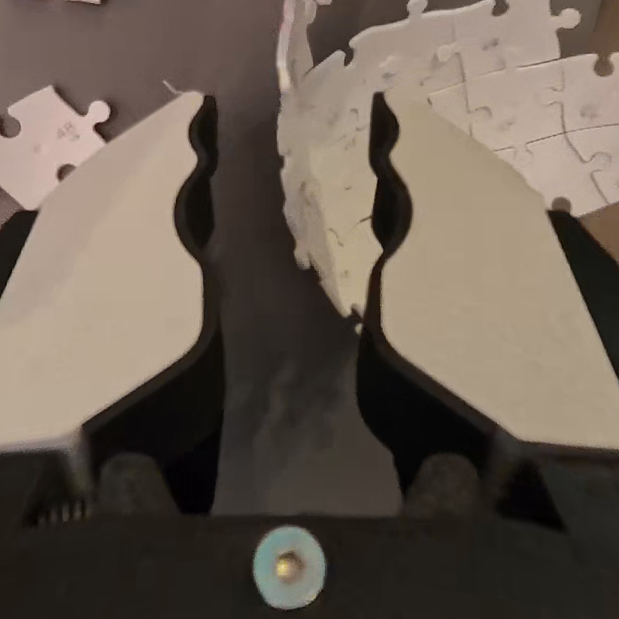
### How far does the spot at x=365, y=177 lie from the point of view of this shot?
A. 30in
B. 7in
C. 3in
D. 14in
B

### I want to know how far the curved strip located at x=548, y=111 is from the camera.
A. 3in
B. 7in
B

### Given the spot at x=241, y=26 and the spot at x=290, y=421, return the one closer to the camera.
A. the spot at x=290, y=421
B. the spot at x=241, y=26
B

### Please report the distance between the lens and the spot at x=507, y=256.
A. 3in
B. 6in
A

